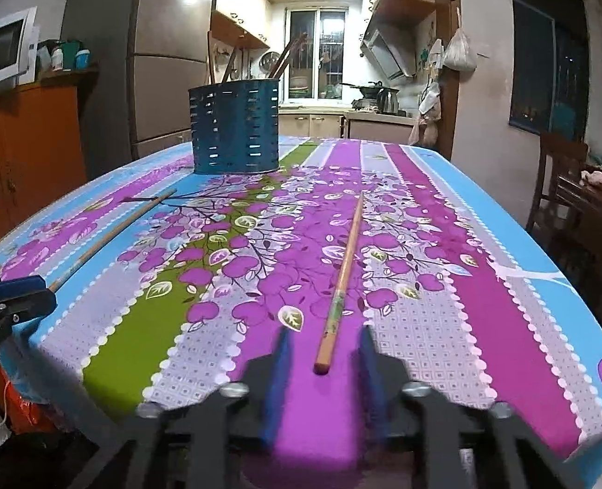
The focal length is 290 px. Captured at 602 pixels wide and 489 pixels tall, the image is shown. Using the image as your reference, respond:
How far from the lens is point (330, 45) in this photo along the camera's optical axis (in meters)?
3.015

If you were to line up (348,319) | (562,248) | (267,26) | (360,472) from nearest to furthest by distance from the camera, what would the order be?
(360,472)
(348,319)
(562,248)
(267,26)

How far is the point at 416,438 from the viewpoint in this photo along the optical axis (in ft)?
0.187

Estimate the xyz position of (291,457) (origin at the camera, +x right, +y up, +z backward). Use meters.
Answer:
(-0.005, -0.075, -0.081)

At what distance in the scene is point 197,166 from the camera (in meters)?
0.430

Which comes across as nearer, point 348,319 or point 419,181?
point 348,319

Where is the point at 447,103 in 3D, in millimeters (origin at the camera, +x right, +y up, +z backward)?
(777, 795, -1274)

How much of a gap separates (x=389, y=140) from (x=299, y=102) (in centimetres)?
217.2

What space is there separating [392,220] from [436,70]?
1.541 meters

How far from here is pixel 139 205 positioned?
322 mm

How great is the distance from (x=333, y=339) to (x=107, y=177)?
61.7 cm

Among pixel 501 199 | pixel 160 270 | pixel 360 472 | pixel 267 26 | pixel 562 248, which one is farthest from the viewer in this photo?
pixel 267 26

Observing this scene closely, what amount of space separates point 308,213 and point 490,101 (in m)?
1.586

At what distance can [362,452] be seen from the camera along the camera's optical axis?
3.16 inches

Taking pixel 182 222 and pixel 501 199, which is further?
pixel 501 199

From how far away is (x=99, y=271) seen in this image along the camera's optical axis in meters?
0.189

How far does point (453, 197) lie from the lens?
33.2cm

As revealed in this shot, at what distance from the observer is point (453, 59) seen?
3.542 feet

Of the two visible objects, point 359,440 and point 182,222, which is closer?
point 359,440

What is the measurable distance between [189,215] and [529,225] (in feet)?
6.441

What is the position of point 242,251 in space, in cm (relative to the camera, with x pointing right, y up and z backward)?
(-4.4, -0.4, -20.9)

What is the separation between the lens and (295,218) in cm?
26.2

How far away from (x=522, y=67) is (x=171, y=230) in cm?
196.8
